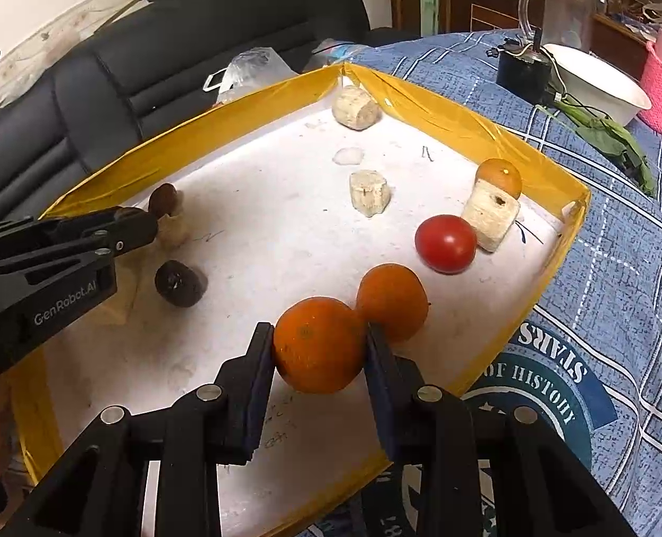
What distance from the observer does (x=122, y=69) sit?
60.6 cm

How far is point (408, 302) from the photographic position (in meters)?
0.128

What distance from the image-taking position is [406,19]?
1.027 metres

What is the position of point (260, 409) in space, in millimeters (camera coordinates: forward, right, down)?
(83, -19, 40)

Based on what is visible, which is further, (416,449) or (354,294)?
(354,294)

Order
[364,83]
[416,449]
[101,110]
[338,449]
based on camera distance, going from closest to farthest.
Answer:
[416,449] < [338,449] < [364,83] < [101,110]

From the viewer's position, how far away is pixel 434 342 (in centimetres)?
14.7

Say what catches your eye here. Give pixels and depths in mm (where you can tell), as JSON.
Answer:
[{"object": "red tomato", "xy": [445, 244], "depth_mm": 150}, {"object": "white bowl", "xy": [598, 91]}, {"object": "small orange fruit", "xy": [500, 176], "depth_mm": 171}]

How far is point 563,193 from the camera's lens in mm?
158

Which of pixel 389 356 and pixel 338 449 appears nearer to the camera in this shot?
pixel 389 356

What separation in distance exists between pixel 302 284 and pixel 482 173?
0.418 ft

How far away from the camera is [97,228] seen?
0.134 metres

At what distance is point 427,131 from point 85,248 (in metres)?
0.233

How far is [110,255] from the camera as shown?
4.22 inches

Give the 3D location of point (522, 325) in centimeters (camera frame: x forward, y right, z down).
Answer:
(14.9, 10.1, 3.2)

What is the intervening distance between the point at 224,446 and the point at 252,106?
0.763 feet

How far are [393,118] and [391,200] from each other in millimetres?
92

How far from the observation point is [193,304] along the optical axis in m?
0.164
